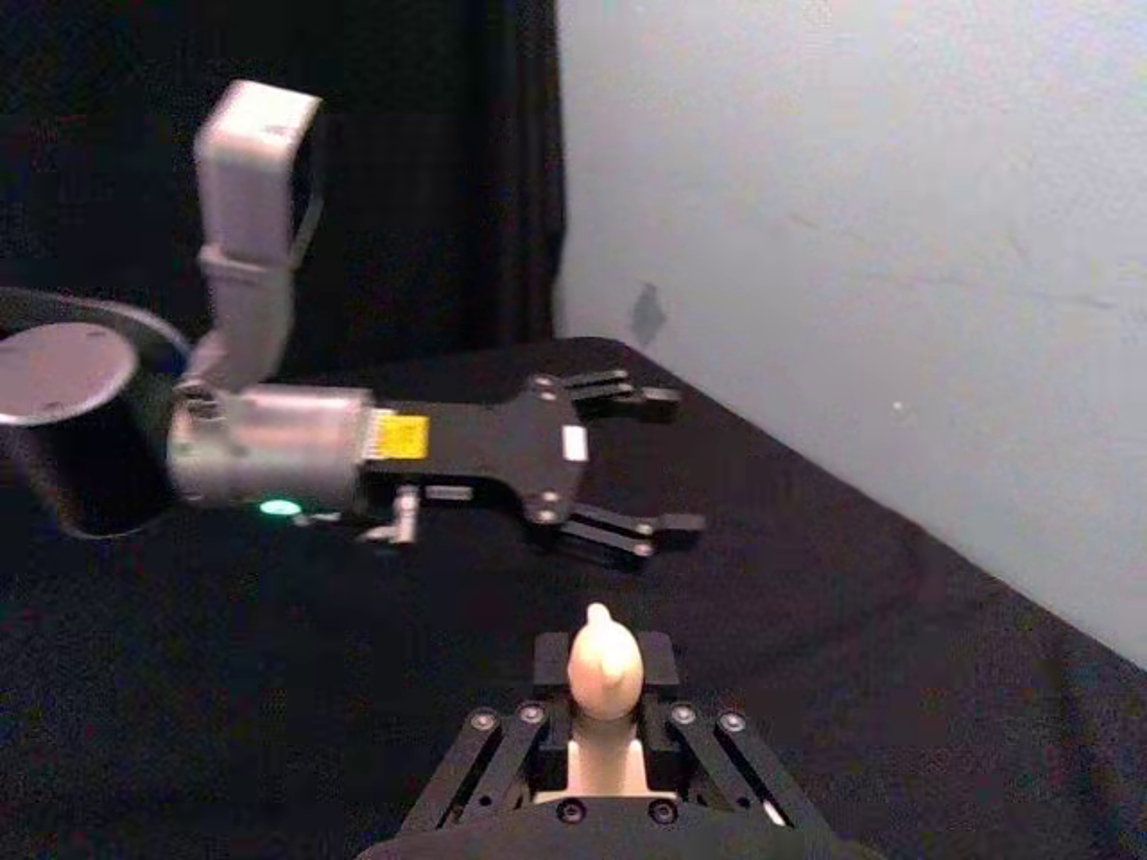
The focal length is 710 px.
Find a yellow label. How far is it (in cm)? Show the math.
Pixel: (400, 434)
Opposite edges: (376, 435), (428, 438)
Size in the image = √((428 - 376)² + (438 - 435)²) = 52 px
Physical size ≈ 2.3 cm
Distance = focal length × physical size / size in the image = 710 × 2.3 / 52 = 31.4 cm
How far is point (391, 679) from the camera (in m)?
0.368
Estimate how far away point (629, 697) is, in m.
0.141
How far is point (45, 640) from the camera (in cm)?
38.3
